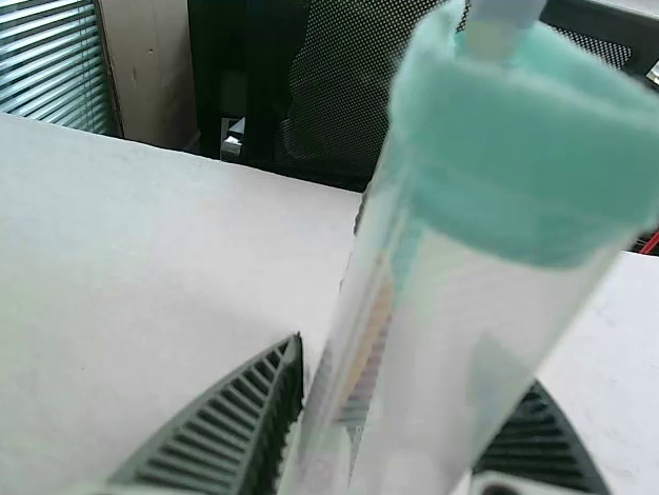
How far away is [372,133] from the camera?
2.046 ft

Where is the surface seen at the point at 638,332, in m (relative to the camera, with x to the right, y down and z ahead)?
(0.252, 0.069, 0.387)

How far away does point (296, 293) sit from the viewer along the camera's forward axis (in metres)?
0.34

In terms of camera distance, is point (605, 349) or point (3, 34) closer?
point (605, 349)

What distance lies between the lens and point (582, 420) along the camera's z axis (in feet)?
0.98

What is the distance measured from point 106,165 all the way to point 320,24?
0.29 meters

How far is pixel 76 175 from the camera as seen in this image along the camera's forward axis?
0.39m

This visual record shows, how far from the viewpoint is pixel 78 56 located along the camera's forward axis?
34.19 inches

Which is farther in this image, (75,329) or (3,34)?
(3,34)

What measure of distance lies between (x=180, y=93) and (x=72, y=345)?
1112 mm

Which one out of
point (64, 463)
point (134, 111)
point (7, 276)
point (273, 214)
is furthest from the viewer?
point (134, 111)

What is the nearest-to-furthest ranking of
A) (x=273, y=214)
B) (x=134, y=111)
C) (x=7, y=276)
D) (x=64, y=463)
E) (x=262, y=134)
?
(x=64, y=463) < (x=7, y=276) < (x=273, y=214) < (x=262, y=134) < (x=134, y=111)

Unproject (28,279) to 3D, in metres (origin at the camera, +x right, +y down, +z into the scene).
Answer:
(-0.185, 0.020, 0.295)

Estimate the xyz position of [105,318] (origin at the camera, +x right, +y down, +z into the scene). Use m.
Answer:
(-0.133, 0.042, 0.284)

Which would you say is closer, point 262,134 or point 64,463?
point 64,463

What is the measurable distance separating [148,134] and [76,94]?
0.737 ft

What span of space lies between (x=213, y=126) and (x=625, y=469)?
4.756 ft

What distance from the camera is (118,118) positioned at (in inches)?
38.51

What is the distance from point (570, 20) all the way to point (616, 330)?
0.31 m

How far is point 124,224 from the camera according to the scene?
0.36 meters

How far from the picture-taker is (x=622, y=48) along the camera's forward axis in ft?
1.61

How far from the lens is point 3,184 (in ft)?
1.19

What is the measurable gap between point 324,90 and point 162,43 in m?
0.69
